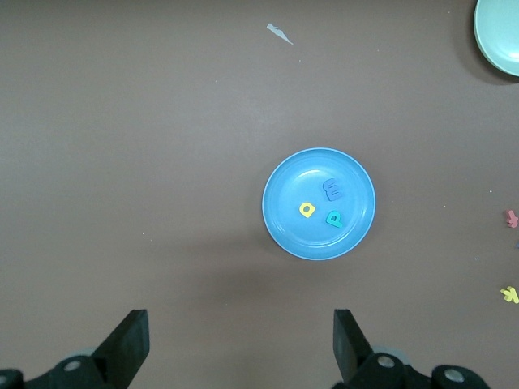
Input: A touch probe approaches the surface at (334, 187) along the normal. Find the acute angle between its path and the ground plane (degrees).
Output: 89
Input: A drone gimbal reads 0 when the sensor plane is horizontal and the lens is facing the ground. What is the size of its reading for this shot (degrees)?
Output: 5
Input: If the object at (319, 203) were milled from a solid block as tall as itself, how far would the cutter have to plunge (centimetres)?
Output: 1.7
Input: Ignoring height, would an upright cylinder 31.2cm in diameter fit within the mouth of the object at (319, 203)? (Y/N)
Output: N.
